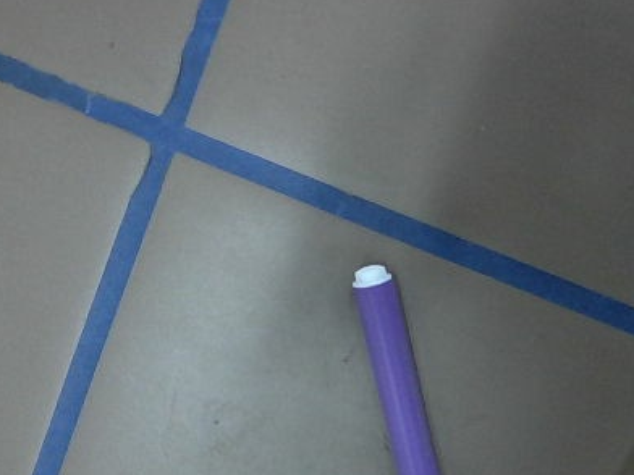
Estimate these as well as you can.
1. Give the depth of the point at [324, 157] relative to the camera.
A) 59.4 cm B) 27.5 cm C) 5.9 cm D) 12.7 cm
B
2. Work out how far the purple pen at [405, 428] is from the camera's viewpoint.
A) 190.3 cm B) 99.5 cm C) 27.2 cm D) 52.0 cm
C
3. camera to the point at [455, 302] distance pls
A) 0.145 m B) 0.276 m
B
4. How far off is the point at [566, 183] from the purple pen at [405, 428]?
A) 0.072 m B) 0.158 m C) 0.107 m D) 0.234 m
C
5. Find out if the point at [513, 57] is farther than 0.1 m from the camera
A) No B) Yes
B
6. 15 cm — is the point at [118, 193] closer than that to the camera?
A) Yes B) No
B
